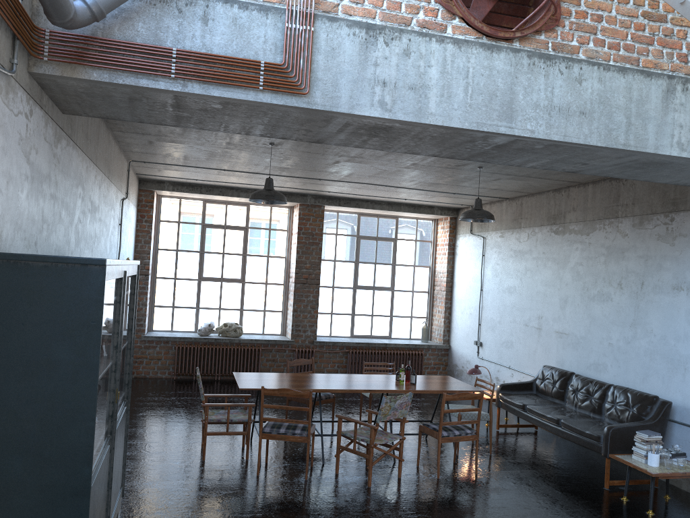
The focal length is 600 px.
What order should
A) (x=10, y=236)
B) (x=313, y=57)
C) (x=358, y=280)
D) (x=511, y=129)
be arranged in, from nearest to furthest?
(x=10, y=236) < (x=313, y=57) < (x=511, y=129) < (x=358, y=280)

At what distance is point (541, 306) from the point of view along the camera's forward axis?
33.0 ft

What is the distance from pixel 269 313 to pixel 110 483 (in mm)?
8824

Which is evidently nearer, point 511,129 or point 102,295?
point 102,295

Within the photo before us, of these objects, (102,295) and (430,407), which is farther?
(430,407)

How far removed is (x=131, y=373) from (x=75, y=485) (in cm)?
235

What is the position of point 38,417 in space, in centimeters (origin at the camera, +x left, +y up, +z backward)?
(165, -86, -322)

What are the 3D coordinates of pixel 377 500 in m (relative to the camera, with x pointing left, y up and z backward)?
(-0.33, -2.46, -6.11)

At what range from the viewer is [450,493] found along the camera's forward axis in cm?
643

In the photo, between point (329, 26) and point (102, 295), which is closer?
point (102, 295)

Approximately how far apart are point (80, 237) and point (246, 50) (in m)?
2.92

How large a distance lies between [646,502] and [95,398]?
5.96 metres

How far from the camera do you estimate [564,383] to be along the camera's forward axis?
872cm

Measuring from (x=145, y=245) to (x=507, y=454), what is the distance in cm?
777

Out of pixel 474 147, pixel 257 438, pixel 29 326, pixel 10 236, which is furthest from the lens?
pixel 257 438

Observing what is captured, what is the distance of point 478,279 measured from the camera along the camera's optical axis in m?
12.3

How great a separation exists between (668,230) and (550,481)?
11.2 feet

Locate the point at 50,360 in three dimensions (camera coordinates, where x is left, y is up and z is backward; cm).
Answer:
(160, -55, -324)

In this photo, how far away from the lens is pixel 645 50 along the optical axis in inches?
196

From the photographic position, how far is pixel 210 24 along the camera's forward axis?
3987mm

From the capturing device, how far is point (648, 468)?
623cm

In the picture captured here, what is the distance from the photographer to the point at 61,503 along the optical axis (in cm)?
325

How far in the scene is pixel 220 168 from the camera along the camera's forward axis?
9.93m
